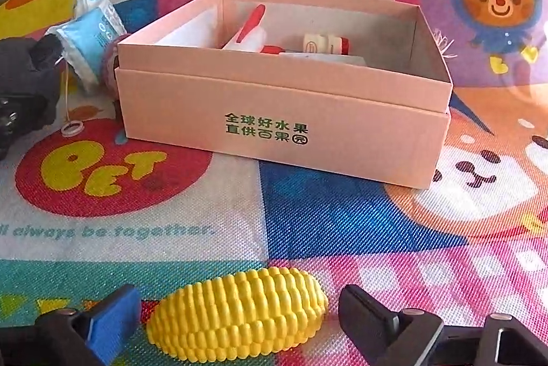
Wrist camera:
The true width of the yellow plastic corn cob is 30 mm.
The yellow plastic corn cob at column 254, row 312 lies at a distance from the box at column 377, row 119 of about 123 mm.
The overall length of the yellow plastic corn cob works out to 66 mm.
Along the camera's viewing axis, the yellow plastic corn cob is 130 mm out.
